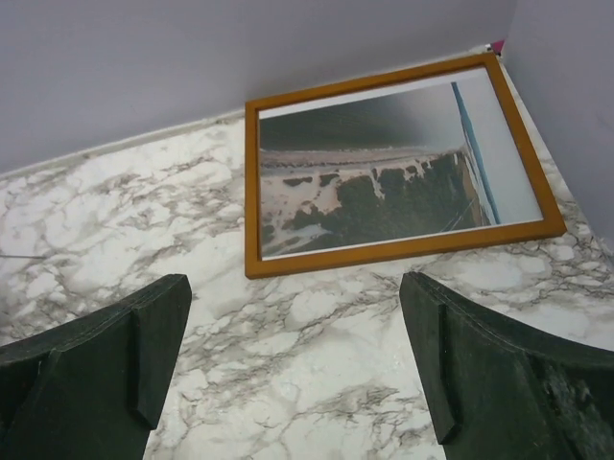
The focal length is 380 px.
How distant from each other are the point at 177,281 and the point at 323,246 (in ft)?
1.380

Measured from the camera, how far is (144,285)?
59.1cm

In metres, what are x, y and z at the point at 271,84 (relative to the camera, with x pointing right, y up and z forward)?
(-0.068, 0.266, 0.677)

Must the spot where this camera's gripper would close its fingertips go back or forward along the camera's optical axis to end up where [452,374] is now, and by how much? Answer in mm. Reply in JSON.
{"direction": "back", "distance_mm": 50}

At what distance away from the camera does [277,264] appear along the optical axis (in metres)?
0.546

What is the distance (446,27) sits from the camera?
625 millimetres

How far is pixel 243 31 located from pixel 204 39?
0.061 m

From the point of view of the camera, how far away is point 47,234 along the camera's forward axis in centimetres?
67.1

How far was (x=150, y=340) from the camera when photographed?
11.1 cm

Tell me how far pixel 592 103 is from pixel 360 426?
0.505 m

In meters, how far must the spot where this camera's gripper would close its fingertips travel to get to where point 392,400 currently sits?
0.377

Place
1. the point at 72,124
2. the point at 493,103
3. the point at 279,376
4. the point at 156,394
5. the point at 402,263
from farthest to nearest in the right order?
the point at 72,124 > the point at 493,103 > the point at 402,263 > the point at 279,376 > the point at 156,394

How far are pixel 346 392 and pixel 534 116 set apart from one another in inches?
19.93

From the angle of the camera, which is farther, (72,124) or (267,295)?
(72,124)

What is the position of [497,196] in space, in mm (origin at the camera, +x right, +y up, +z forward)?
(271, 51, 539)

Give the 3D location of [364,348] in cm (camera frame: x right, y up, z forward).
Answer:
(7.1, -15.1, 49.0)

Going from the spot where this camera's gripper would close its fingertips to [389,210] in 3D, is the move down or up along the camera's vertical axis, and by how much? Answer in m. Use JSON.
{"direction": "up", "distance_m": 0.052}

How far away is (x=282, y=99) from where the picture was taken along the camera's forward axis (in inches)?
26.87

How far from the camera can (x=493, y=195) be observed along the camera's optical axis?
0.542 m

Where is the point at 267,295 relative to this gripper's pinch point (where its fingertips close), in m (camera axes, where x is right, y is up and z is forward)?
(-0.055, -0.072, 0.395)

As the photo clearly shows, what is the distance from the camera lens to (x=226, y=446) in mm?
472

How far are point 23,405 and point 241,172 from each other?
60.1 centimetres

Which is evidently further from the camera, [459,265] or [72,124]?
[72,124]

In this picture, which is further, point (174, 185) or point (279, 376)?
point (174, 185)

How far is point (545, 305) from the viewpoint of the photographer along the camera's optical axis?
469 millimetres

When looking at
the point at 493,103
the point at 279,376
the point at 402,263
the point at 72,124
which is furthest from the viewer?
the point at 72,124

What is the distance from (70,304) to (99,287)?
0.053 meters
